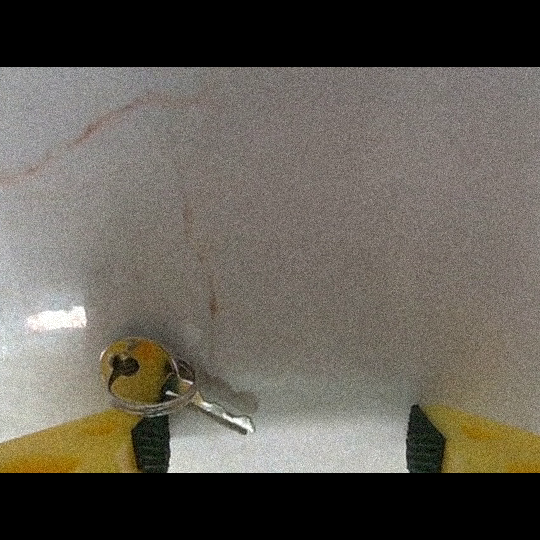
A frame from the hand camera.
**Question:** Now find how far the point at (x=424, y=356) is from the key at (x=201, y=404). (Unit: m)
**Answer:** About 0.043 metres

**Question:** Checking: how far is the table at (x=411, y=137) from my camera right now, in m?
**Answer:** About 0.074 metres

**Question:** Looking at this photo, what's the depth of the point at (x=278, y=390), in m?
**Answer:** About 0.094 metres

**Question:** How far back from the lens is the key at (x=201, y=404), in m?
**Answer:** About 0.096 metres

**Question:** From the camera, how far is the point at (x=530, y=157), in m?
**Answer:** About 0.074 metres

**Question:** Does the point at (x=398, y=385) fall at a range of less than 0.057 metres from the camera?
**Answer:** No

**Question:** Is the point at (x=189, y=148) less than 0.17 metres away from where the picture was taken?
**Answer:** Yes

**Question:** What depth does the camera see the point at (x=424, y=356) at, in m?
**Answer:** About 0.090 metres

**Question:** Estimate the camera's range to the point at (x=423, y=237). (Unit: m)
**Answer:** About 0.080 metres

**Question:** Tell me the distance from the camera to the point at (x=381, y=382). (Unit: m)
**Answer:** About 0.093 metres

